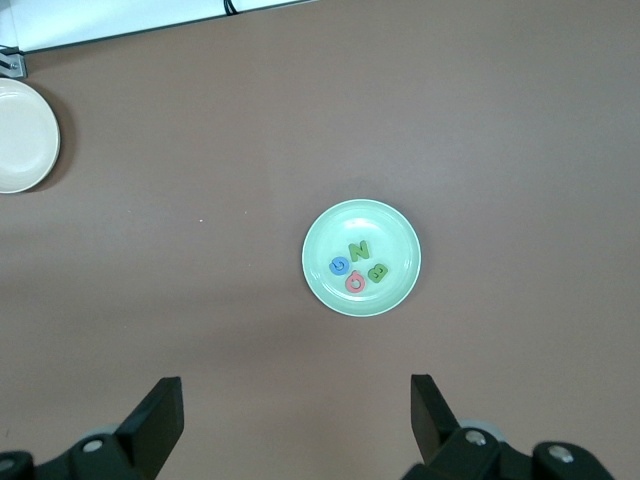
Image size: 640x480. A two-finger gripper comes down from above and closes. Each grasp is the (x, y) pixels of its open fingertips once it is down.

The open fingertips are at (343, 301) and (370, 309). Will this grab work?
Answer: No

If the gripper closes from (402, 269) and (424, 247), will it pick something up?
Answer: No

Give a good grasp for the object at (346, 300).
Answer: [[300, 274], [324, 268]]

